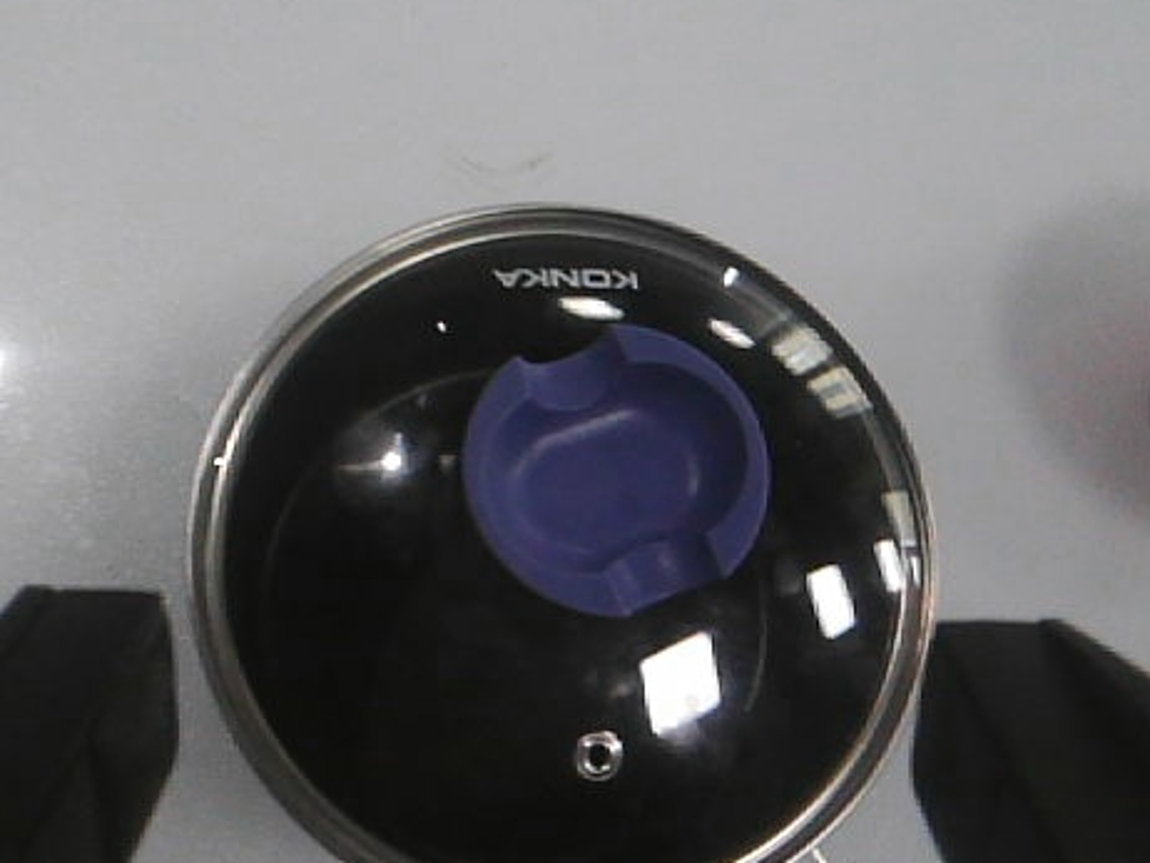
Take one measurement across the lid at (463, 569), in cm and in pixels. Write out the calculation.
Real size ≈ 16.8 cm
Edges: (195, 569), (927, 569)
Size in pixels = 927 - 195 = 732 px
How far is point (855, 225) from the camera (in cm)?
44.0
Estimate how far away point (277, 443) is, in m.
0.28
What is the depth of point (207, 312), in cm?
38.8
